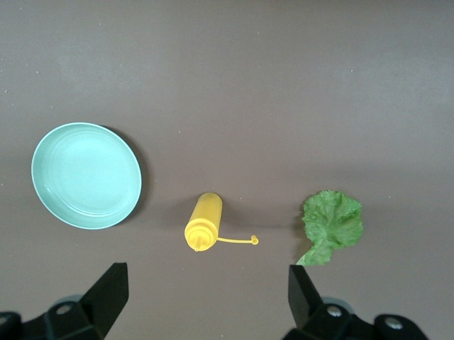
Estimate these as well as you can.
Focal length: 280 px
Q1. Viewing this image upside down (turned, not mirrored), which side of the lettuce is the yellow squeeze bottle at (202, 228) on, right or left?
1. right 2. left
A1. 1. right

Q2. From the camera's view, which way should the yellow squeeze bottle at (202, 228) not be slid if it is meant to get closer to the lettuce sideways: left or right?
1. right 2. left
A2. 2. left

